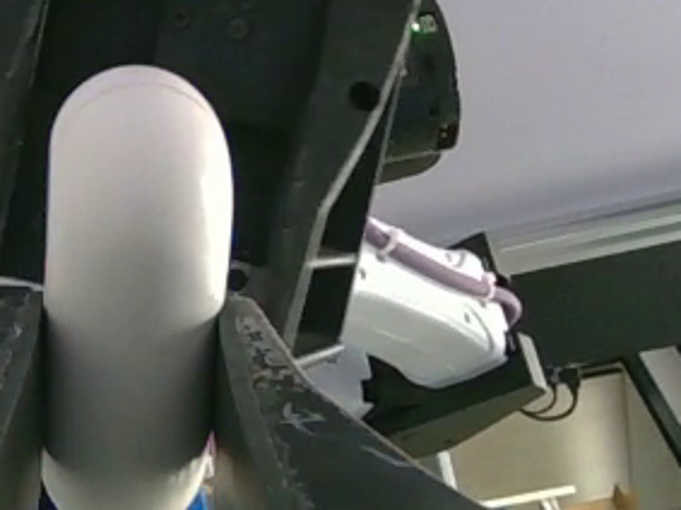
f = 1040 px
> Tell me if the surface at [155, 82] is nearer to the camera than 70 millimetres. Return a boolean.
false
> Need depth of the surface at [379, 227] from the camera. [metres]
0.487 metres
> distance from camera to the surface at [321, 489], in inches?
3.3 inches
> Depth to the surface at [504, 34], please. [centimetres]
82.7 centimetres
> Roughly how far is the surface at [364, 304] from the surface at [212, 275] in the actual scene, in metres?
0.358 metres
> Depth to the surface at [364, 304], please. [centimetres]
48.9 centimetres
